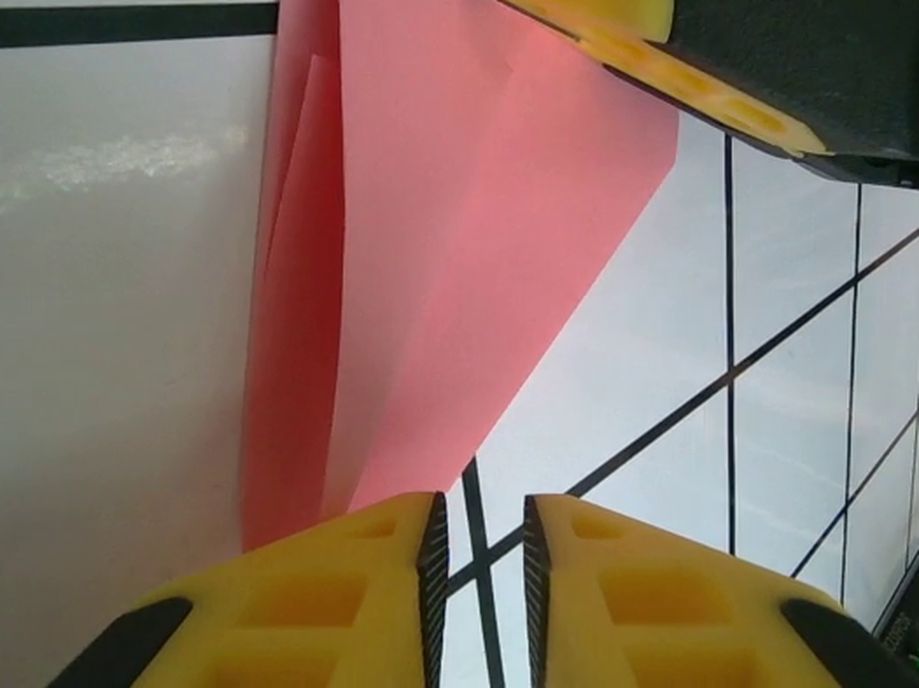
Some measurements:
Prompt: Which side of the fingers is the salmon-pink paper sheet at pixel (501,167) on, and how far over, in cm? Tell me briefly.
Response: Estimate: 0.3 centimetres to the right.

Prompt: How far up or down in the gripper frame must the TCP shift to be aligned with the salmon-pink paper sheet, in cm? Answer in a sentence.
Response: That's 3.4 centimetres up, gripper frame.

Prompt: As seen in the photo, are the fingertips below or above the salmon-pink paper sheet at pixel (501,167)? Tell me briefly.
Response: In the photo, the fingertips are below the salmon-pink paper sheet at pixel (501,167).

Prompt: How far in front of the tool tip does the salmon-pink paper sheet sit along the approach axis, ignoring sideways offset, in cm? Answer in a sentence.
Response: I'd say 5.0 centimetres.

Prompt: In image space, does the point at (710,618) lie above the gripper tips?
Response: No.

